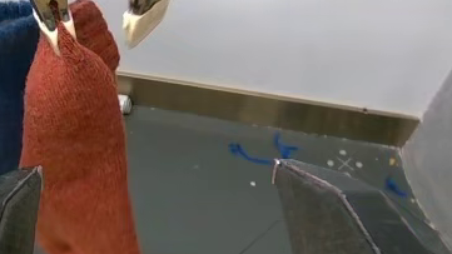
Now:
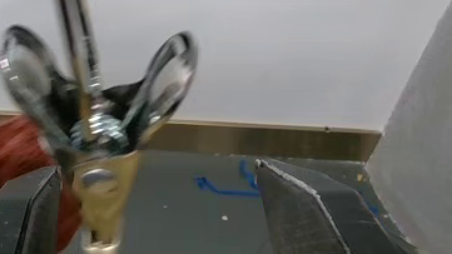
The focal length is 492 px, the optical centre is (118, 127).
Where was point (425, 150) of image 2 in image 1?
out of view
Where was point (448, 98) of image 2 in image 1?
out of view
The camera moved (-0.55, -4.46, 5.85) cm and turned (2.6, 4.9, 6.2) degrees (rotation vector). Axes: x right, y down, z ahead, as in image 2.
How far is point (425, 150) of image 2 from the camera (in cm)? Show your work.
Match in image 1: out of view, so can't triangulate
Depth by eye ≈ 87.5 cm
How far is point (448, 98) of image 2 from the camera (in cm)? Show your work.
Match in image 1: out of view, so can't triangulate
Depth by eye ≈ 80.8 cm
